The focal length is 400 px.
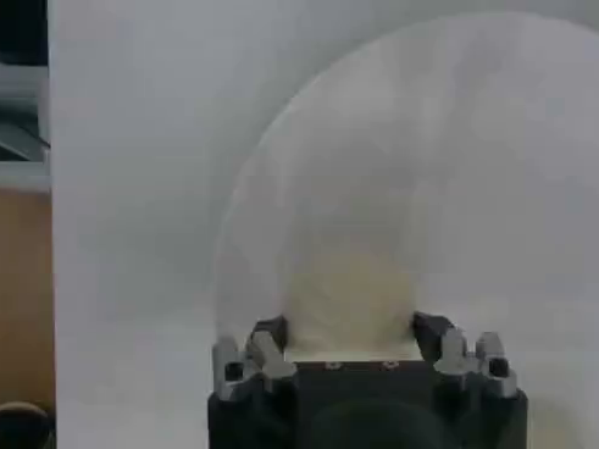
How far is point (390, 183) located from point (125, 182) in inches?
6.04

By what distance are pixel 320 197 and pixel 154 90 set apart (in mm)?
113

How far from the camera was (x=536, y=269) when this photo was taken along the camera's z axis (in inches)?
8.85

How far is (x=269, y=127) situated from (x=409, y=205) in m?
0.092

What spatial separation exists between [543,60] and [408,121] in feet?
0.264

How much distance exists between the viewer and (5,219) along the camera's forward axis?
0.936 metres

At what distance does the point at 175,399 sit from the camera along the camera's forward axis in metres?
0.242

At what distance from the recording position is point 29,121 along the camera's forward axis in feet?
2.543

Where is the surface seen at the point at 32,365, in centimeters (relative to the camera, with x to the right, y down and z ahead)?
(-61.0, 32.3, 95.2)

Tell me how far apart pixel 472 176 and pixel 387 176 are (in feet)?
0.165

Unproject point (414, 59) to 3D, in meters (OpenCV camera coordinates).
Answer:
(0.062, -0.089, 0.209)

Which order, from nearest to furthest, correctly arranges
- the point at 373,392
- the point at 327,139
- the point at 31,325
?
the point at 373,392, the point at 327,139, the point at 31,325

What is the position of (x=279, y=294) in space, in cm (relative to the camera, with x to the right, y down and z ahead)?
(-1.1, 4.0, 22.9)

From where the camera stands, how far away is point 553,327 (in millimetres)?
226

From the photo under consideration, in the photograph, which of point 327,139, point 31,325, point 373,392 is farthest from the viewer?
point 31,325

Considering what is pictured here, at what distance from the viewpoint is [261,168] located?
0.222 m

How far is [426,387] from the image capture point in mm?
117

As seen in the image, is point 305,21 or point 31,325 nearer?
point 305,21

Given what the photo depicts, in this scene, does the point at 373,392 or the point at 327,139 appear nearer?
the point at 373,392

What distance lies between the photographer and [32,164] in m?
0.792

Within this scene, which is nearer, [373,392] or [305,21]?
[373,392]

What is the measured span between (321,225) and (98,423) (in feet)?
0.589

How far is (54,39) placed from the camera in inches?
9.34
